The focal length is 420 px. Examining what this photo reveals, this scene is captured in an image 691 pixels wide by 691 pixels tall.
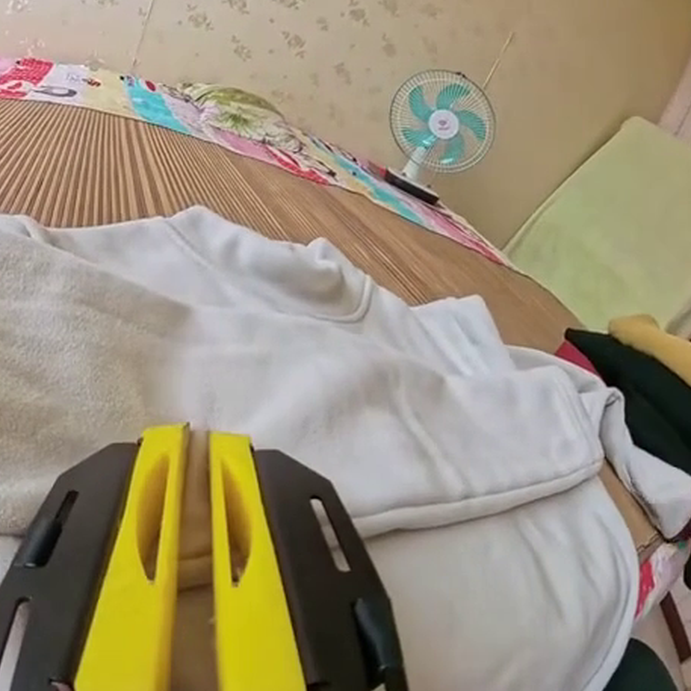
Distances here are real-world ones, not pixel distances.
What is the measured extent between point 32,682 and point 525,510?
368 mm

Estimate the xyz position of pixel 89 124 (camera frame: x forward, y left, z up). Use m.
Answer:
(0.655, 0.425, 0.439)

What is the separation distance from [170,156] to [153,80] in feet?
3.895

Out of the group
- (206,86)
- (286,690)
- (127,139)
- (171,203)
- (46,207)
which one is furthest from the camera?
(206,86)

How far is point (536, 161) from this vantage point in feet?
8.029

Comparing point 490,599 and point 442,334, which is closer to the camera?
point 490,599

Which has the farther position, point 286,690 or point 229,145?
point 229,145

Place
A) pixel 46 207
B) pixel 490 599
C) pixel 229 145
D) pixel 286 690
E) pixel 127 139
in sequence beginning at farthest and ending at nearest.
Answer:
pixel 229 145 → pixel 127 139 → pixel 46 207 → pixel 490 599 → pixel 286 690

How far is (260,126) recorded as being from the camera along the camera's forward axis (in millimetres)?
1375

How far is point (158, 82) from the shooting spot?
148.3 centimetres

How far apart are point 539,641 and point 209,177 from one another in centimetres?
70.7

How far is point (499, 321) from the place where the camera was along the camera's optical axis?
860 millimetres

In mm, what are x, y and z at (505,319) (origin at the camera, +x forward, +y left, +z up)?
(910, -340, 63)

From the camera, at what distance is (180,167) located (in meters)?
0.630

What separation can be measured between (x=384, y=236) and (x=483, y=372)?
0.488 m

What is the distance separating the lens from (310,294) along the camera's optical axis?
397 mm

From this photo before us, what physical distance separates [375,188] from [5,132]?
1.219 metres

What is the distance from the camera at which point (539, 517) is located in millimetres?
341

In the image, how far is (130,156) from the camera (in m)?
0.578

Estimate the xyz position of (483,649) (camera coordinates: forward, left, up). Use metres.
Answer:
(0.199, -0.090, -0.158)

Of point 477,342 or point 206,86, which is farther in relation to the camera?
point 206,86

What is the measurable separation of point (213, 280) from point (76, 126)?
564 mm

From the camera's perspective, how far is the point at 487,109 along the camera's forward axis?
5.751ft
